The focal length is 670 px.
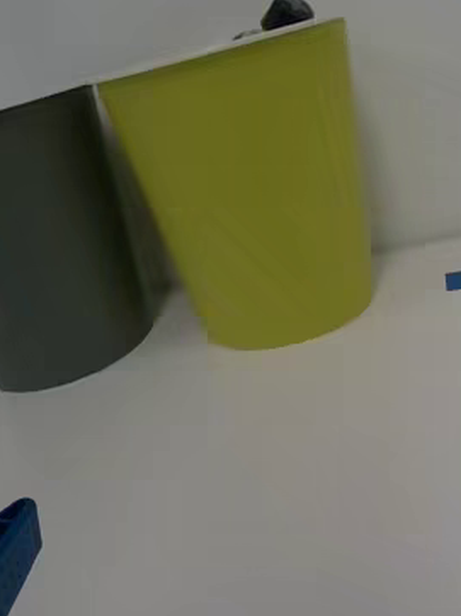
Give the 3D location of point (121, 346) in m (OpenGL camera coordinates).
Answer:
(-0.096, -0.034, -0.607)

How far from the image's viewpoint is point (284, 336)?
0.541 m

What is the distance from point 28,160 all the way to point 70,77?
192 mm

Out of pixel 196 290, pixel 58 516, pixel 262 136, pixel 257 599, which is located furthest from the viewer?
pixel 196 290

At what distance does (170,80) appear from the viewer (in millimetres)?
445

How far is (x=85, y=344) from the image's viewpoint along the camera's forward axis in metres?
0.584

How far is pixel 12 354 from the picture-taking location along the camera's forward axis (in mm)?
580

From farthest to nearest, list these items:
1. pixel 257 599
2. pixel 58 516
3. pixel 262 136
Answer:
pixel 262 136
pixel 58 516
pixel 257 599

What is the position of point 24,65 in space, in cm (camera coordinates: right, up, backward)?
(-19.8, 23.4, -66.4)

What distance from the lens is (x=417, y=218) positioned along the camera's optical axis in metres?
0.659

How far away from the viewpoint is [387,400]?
43.0 centimetres

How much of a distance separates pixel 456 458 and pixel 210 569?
0.476 feet

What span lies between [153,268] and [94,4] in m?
0.263

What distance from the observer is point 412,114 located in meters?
0.616

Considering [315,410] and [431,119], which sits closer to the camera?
[315,410]

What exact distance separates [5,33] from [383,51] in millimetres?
356

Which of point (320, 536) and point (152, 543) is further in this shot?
point (152, 543)

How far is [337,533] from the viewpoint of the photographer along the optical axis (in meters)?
0.334

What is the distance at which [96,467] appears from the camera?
1.503ft

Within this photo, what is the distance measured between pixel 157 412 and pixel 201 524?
0.141 metres

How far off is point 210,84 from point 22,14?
0.297m

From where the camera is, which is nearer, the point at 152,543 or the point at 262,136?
the point at 152,543

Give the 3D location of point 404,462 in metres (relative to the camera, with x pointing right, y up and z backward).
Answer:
(0.098, -0.087, -0.368)
